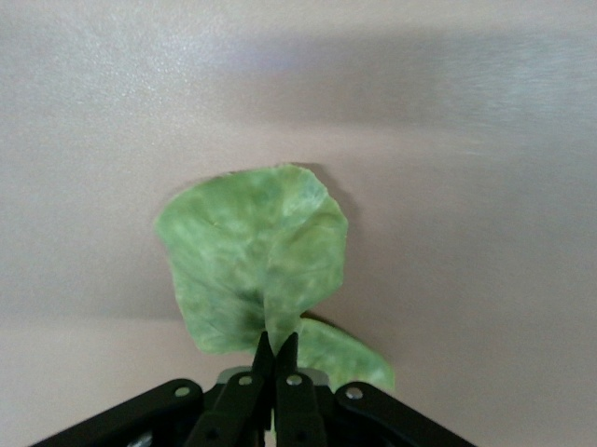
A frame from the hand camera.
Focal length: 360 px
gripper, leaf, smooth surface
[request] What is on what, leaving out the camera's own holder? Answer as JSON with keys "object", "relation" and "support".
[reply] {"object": "green leaf", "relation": "on", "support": "smooth greyish surface"}
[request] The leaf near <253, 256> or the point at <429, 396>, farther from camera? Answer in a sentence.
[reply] For the leaf near <253, 256> versus the point at <429, 396>, the deeper object is the point at <429, 396>.
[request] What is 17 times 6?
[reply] 17 times 6 is 102.
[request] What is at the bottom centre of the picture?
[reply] It is a black robotic gripper.
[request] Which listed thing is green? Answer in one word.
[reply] Leaf
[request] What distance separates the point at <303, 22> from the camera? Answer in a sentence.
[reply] From the lens, the point at <303, 22> is about 13.7 cm away.
